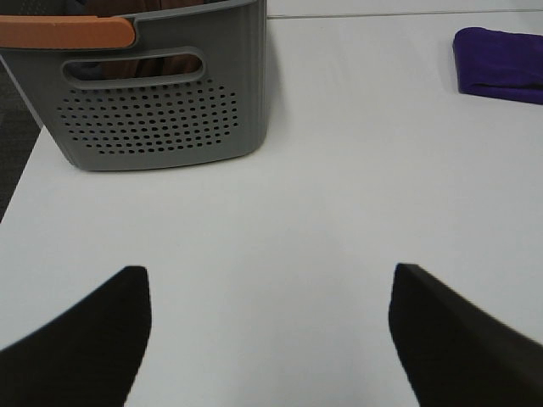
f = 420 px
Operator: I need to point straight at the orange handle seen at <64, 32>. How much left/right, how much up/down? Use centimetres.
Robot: 15.4 cm to the left, 6.7 cm up.
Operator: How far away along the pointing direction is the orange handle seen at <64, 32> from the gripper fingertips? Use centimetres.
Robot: 24.5 cm.
